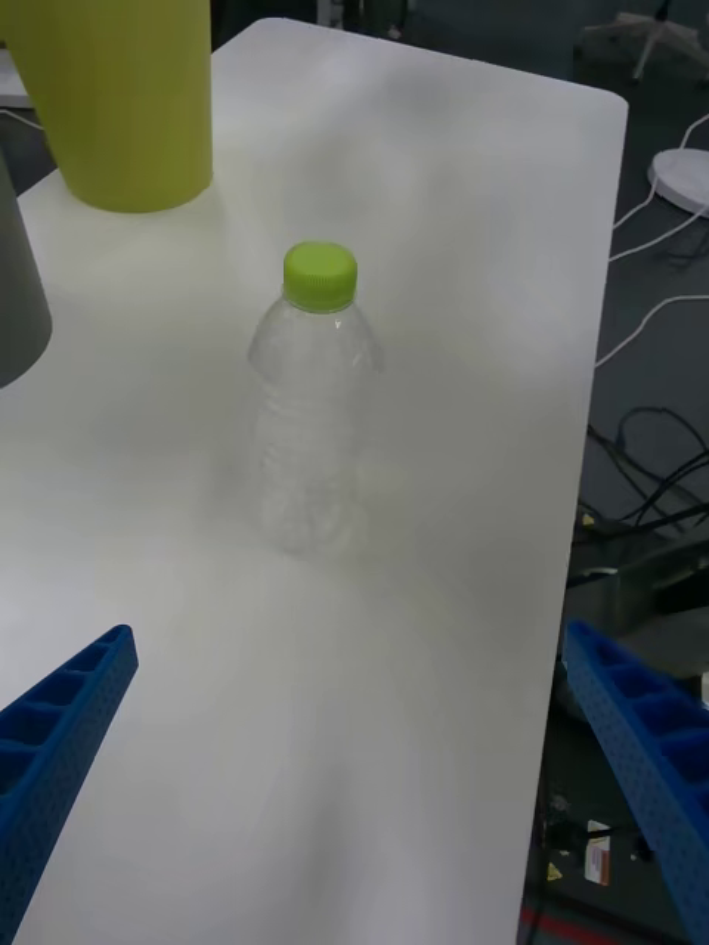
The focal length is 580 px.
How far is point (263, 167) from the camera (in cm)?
66.9
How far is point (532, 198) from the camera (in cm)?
68.0
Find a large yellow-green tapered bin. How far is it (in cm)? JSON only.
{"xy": [118, 104], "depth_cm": 50.9}
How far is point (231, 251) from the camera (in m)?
0.575
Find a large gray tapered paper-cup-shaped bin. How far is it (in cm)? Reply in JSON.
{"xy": [25, 322], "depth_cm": 44.5}
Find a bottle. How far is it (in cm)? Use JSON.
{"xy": [316, 362], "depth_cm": 25.5}
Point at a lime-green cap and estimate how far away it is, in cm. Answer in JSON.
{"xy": [310, 276], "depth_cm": 23.2}
